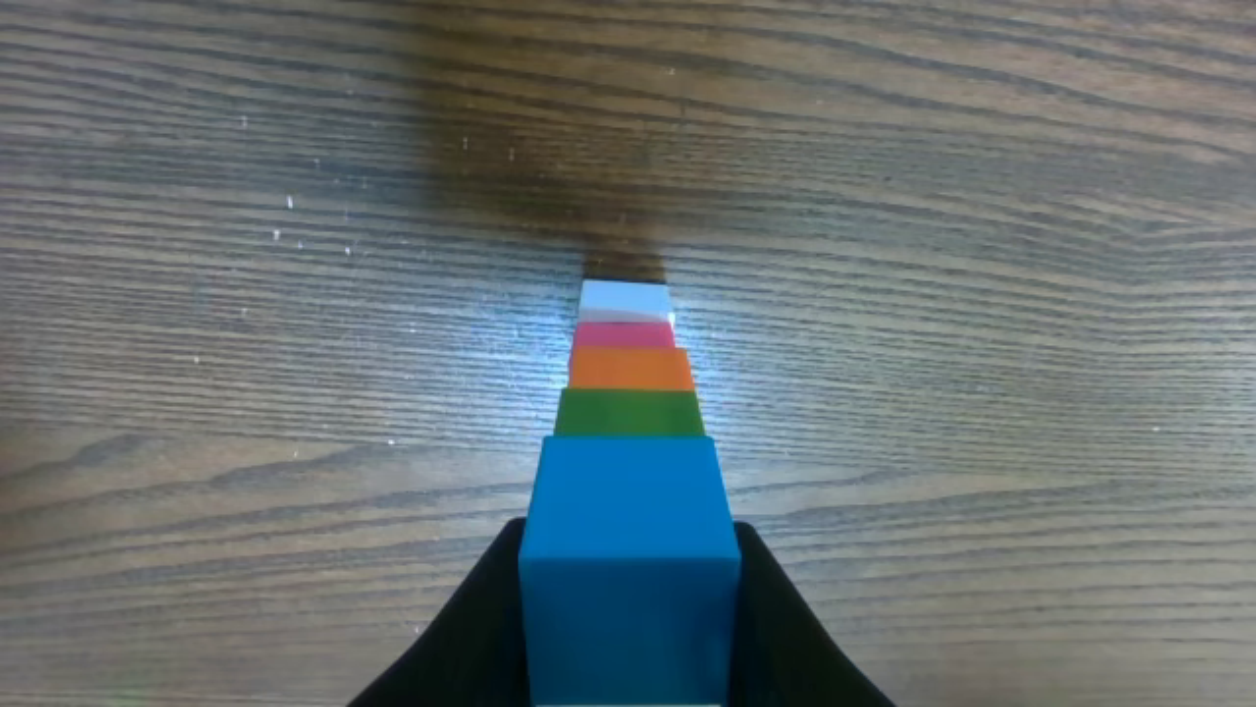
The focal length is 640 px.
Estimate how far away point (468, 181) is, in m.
0.184
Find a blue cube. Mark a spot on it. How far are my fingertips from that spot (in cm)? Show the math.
Where the fingertips would meet: pixel (631, 550), depth ≈ 9.8 cm
Blue cube: pixel (630, 556), depth ≈ 7.5 cm
Ahead = object depth - fingertip depth = 7.5 - 9.8 = -2.3 cm
Right of the fingertips ≈ 0.0 cm
Down from the fingertips ≈ -0.6 cm
Straight-line distance = √(ahead² + right² + down²) = √((-2.3)² + 0.0² + (-0.6)²) = 2.4 cm
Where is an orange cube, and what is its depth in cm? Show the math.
Location: (609, 366)
Edges: (570, 367), (689, 369)
Apparent size = √((689 - 570)² + (369 - 367)²) = 119 px
Actual size ≈ 2.4 cm
Distance from the camera = focal length × actual size / apparent size = 640 × 2.4 / 119 = 12.9 cm
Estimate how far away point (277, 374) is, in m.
0.204
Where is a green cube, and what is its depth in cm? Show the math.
Location: (599, 413)
Edges: (558, 412), (699, 412)
Apparent size = 699 - 558 = 141 px
Actual size ≈ 2.4 cm
Distance from the camera = focal length × actual size / apparent size = 640 × 2.4 / 141 = 10.9 cm
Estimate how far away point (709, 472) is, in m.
0.090
